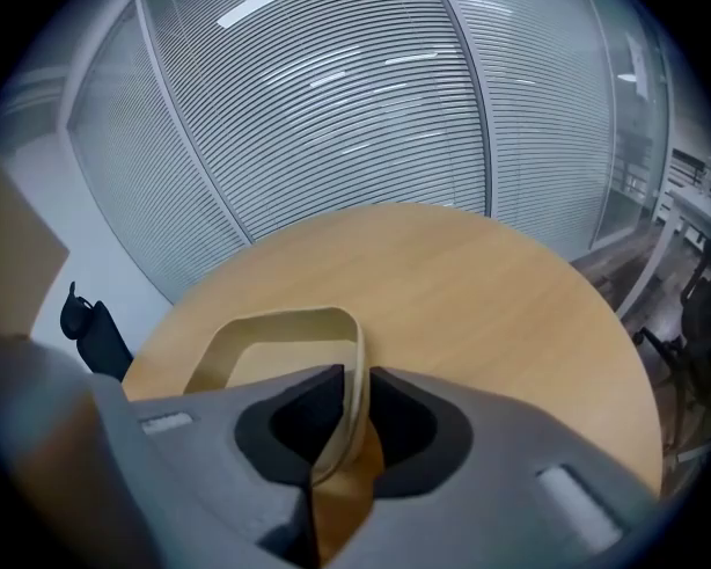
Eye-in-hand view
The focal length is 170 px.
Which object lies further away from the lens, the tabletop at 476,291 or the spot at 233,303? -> Of the tabletop at 476,291 and the spot at 233,303, the more distant from the viewpoint is the spot at 233,303.
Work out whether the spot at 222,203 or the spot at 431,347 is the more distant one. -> In this photo, of the spot at 222,203 and the spot at 431,347, the more distant one is the spot at 222,203.
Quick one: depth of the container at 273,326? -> Relative to the camera, the container at 273,326 sits at a depth of 15.7cm.
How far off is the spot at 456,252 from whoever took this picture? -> Along the camera's viewing axis, the spot at 456,252 is 23.3cm out.
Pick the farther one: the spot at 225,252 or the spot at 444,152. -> Measured from the camera, the farther of the spot at 225,252 and the spot at 444,152 is the spot at 225,252.
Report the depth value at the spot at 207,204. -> The image puts the spot at 207,204 at a depth of 65.3cm.
